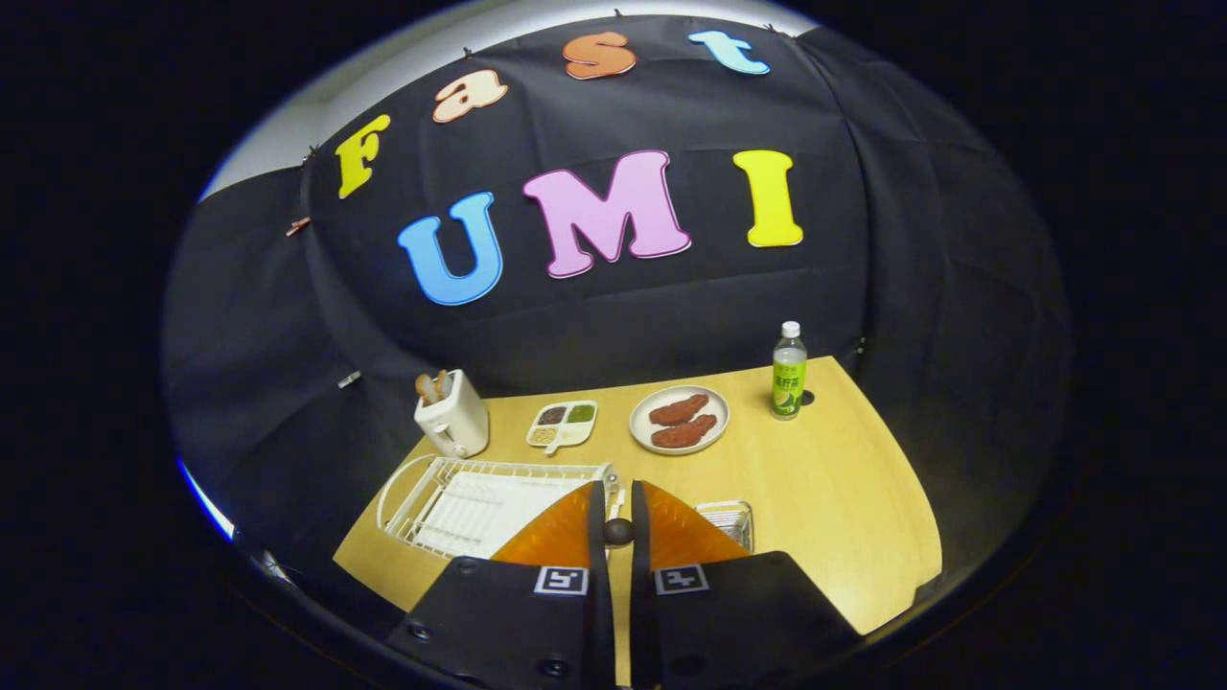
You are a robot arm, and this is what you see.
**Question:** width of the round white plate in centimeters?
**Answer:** 20.2 cm.

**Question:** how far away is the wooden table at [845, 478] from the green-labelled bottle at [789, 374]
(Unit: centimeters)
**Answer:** 23.3 cm.

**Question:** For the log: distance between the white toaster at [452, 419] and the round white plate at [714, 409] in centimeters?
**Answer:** 55.3 cm.

